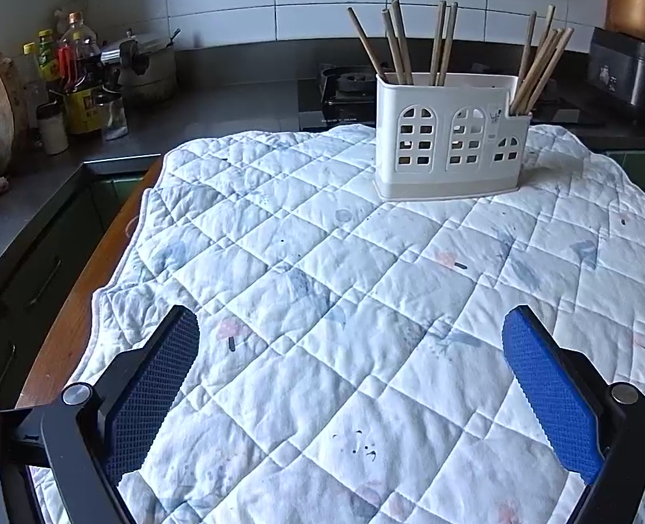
Any idea how far point (x=328, y=96) is from point (x=285, y=66) (metres)?
=> 0.313 meters
What's the depth of the quilted white cloth seen at (x=346, y=331) in this frame (metres)?
=> 0.316 meters
How much further from the camera does the white plastic utensil holder seen at (x=451, y=134) appear to be than point (x=299, y=356) (metres)?
=> 0.121 meters
distance from point (x=347, y=44) to the quilted white cloth seen at (x=346, y=331) (metres)?
=> 0.991 meters
Could you tell me how far apart point (x=636, y=154) and the white plastic utensil holder seen at (x=451, y=134) really are (metres)?
=> 0.710 meters
I need to know if point (x=421, y=209) is closer than 0.23 meters to the camera. Yes or no?
=> no
